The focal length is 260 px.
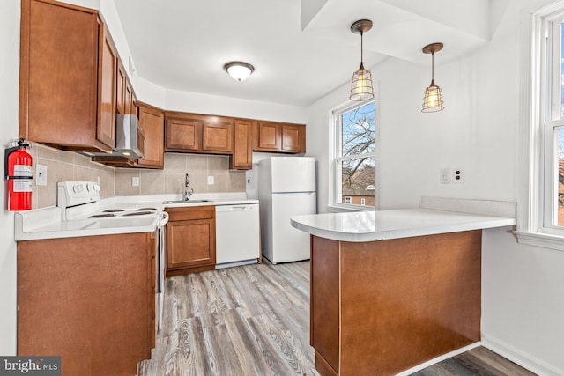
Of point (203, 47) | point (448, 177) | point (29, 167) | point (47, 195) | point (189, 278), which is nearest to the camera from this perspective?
point (29, 167)

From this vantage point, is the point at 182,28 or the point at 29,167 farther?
the point at 182,28

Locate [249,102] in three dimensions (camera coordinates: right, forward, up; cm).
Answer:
(-47, 379, 125)

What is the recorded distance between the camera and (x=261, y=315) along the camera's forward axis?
2.15 m

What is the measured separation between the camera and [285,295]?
254 cm

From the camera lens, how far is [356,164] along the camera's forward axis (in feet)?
10.6

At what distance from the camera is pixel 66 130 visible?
52.2 inches

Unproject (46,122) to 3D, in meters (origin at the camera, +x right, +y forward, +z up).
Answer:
(-1.18, 1.29, 0.33)

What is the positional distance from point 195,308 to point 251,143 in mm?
2304

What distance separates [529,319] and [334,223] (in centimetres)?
135

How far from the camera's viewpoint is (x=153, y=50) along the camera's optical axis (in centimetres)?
241

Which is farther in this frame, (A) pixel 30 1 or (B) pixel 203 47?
(B) pixel 203 47

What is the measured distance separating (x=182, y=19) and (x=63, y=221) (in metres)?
1.64

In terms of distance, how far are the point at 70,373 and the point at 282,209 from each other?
2575 mm

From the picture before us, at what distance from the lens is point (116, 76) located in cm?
184

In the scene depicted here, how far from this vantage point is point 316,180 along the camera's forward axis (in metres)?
3.86

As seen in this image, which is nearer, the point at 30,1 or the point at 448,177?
the point at 30,1

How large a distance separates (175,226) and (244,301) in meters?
1.29

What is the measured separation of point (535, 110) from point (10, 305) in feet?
9.45

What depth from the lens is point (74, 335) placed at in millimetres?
1301

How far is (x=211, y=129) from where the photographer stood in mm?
3551

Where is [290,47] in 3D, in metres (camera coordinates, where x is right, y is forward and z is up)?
(0.08, 2.39, 1.30)

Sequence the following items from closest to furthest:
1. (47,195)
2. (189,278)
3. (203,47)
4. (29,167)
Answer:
(29,167), (47,195), (203,47), (189,278)
